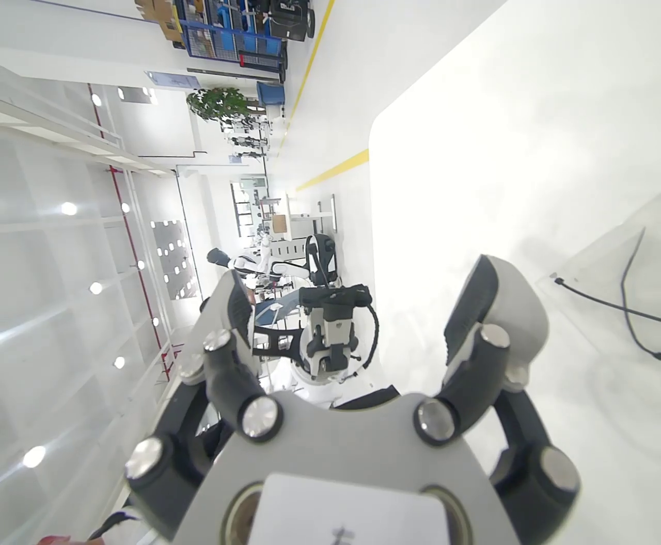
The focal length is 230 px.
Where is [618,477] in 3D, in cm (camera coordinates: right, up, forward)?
(21.3, -17.7, 17.9)

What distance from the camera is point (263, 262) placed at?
117.64 inches

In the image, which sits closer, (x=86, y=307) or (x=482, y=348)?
(x=482, y=348)

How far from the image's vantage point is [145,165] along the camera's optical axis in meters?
4.995

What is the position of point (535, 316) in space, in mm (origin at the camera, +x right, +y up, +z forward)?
(59, -20, 74)

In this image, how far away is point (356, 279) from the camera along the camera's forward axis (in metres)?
2.564

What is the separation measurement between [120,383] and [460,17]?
633.0cm

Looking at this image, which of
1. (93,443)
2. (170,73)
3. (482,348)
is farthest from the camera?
(170,73)

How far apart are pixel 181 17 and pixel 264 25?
3.949 feet

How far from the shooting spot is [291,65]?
403.3 centimetres

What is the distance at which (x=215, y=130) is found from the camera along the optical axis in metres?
5.541

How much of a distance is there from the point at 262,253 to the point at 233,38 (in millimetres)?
3691

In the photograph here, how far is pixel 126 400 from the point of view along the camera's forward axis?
4.085 meters

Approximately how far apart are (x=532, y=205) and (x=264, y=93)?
5.728 metres

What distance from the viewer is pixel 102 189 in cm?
439.5

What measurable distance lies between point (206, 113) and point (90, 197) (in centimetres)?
259.4

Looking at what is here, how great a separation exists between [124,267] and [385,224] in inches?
242.92

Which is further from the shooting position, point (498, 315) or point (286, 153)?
point (286, 153)

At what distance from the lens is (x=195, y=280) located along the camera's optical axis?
576.8cm

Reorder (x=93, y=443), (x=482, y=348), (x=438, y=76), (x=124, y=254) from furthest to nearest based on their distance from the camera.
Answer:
(x=124, y=254) > (x=93, y=443) > (x=438, y=76) > (x=482, y=348)

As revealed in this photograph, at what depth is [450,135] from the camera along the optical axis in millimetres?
297

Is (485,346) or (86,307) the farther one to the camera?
(86,307)

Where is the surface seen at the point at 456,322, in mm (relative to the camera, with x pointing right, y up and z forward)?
(42, -27, 89)
